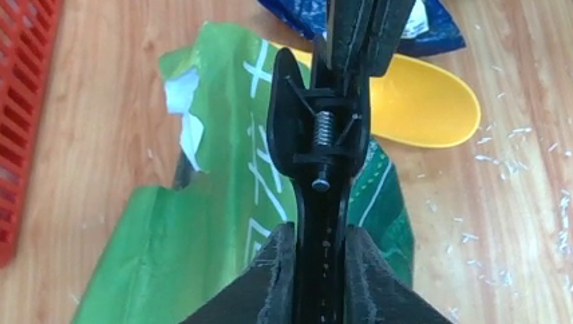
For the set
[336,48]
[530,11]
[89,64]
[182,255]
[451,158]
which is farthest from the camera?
[89,64]

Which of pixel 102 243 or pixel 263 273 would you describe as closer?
pixel 263 273

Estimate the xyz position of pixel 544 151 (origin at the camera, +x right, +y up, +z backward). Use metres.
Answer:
(0.190, 0.007, -0.415)

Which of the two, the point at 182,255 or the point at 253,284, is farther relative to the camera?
the point at 182,255

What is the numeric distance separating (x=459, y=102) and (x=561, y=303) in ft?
0.497

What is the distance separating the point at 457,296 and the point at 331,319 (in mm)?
283

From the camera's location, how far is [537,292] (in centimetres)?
37.9

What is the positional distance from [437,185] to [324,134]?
0.302 m

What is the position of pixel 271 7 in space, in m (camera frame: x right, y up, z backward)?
(-0.011, 0.122, -0.460)

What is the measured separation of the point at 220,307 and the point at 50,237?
393 millimetres

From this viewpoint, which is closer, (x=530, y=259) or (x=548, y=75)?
(x=530, y=259)

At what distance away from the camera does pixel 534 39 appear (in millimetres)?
450

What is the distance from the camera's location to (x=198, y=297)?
0.230 meters

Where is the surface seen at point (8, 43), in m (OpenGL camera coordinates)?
(-0.199, 0.085, -0.429)

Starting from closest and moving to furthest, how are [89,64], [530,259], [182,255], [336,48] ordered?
[336,48], [182,255], [530,259], [89,64]

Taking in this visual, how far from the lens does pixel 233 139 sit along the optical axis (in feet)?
0.786

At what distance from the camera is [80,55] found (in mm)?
504

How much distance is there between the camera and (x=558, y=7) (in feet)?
1.502

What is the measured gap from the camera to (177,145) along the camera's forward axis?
45.9 cm

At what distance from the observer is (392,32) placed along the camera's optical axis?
0.136 metres

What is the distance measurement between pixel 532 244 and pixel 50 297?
34.7 centimetres

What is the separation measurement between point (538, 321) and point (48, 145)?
391 millimetres

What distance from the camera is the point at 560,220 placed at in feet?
1.296
